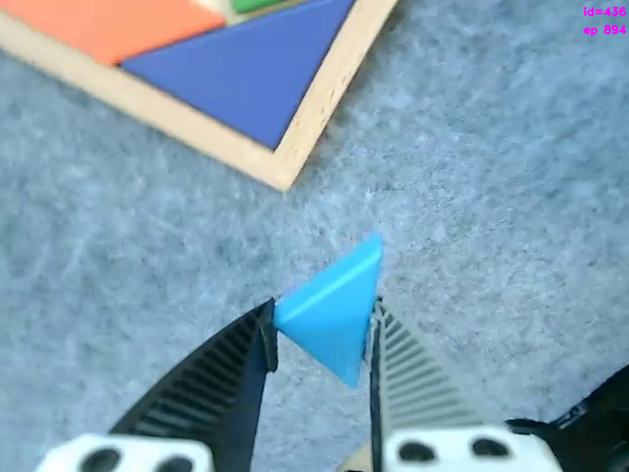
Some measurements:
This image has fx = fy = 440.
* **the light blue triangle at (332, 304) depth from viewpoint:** 12cm
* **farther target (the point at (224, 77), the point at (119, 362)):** the point at (119, 362)
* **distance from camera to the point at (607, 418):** 19cm
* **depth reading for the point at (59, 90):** 13cm
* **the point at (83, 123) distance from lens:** 14cm
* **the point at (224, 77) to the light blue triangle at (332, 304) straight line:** 7cm
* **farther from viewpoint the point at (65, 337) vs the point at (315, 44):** the point at (65, 337)
